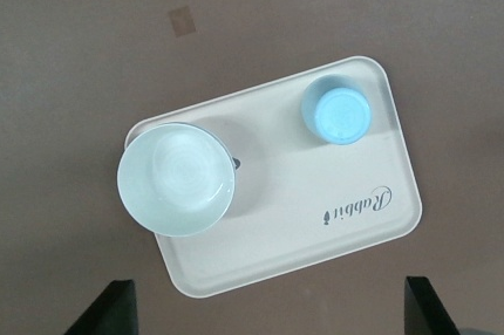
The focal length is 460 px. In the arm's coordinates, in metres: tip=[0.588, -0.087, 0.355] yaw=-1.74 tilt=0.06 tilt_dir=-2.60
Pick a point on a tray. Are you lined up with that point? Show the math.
Tray: pixel (314, 200)
Where the gripper would land: (279, 127)
Offset right in the picture: about 0.038 m
Offset up in the picture: about -0.089 m
Picture right, in the arm's axes = (cos(yaw), sin(yaw)) = (cos(-1.74), sin(-1.74)) = (-0.168, -0.986)
Picture up, in the arm's axes = (-sin(yaw), cos(yaw)) = (0.986, -0.168)
Move = offset right * picture right + offset up * picture up = 0.038 * (-0.168, -0.986) + (-0.089) * (0.986, -0.168) = (-0.094, -0.023) m
Goal = tip + move = (0.588, -0.087) + (-0.094, -0.023) = (0.494, -0.110) m
Length of the move = sqrt((-0.094)^2 + (-0.023)^2) = 0.097 m
Lined up (within 0.02 m)? 0.097 >= 0.02, so no
